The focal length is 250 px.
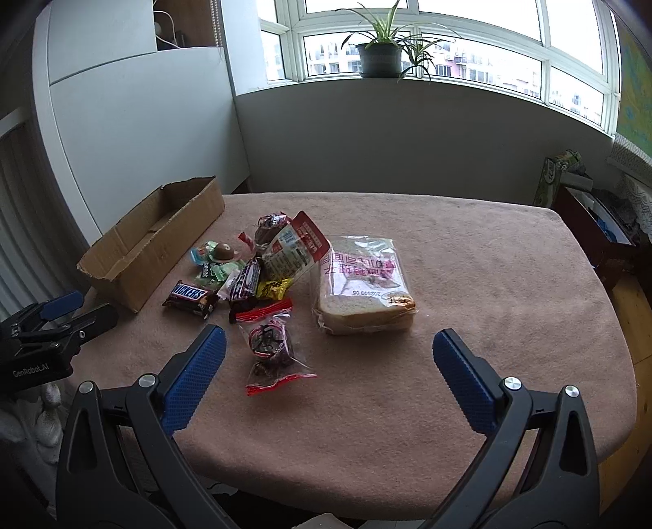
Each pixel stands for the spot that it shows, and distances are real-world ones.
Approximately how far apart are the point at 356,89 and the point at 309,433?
79.5 centimetres

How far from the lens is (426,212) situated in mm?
344

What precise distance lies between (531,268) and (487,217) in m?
0.116

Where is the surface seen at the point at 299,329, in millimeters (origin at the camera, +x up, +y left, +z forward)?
(-65, 25, 219)

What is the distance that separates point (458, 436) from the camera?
12.8 centimetres

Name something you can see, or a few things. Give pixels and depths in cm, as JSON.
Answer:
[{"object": "tall red-and-white pouch", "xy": [294, 248], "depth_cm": 26.7}, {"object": "bagged bread", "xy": [363, 285], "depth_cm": 21.1}]

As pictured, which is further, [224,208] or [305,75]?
[305,75]

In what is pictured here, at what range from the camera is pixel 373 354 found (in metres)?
0.193

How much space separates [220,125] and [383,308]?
2.481ft

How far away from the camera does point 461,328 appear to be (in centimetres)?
19.6

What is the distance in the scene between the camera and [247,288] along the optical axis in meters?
0.239

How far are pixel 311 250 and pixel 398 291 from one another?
0.327 feet

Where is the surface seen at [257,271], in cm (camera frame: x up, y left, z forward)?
(-1.4, 7.6, 26.6)

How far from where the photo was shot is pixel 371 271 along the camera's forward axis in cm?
22.4

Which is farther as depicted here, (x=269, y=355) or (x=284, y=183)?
(x=284, y=183)

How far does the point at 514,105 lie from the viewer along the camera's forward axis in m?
0.505

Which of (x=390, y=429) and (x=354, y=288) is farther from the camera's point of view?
(x=354, y=288)

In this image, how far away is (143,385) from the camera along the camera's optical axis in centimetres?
5.6
